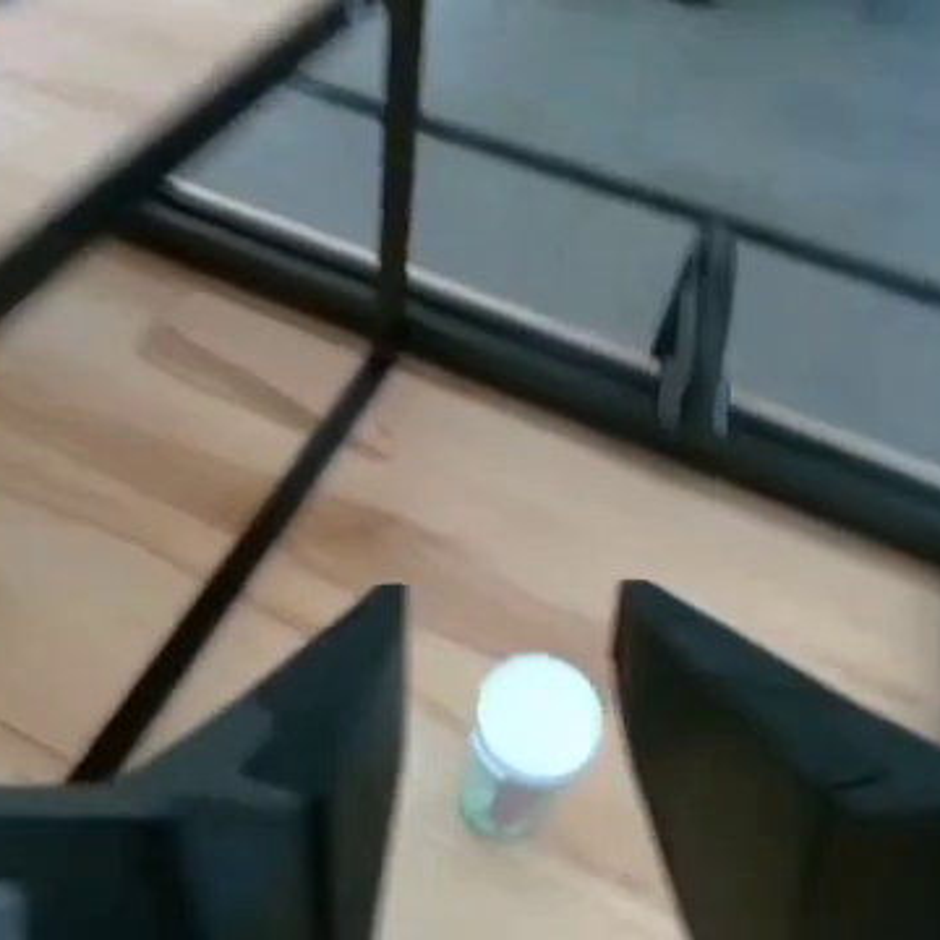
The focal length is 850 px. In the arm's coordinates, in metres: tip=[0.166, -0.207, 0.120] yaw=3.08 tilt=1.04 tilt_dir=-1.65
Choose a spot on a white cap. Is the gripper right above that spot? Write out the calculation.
White cap: at (533, 745)
Where the gripper would land: (455, 876)
Offset right in the picture ≈ 0.012 m
Offset up in the picture ≈ 0.011 m
Picture right, in the arm's axes = (cos(yaw), sin(yaw)) = (cos(3.08), sin(3.08)) = (-0.998, 0.062)
Picture up, in the arm's axes = (-sin(yaw), cos(yaw)) = (-0.062, -0.998)
Move = offset right × picture right + offset up × picture up = 0.012 × (-0.998, 0.062) + 0.011 × (-0.062, -0.998) = (-0.013, -0.010) m
New position = tip + move = (0.166, -0.207) + (-0.013, -0.010) = (0.153, -0.217) m
Length of the move = √((-0.013)² + (-0.010)²) = 0.016 m
Lined up (within 0.02 m)? 0.016 < 0.02, so yes
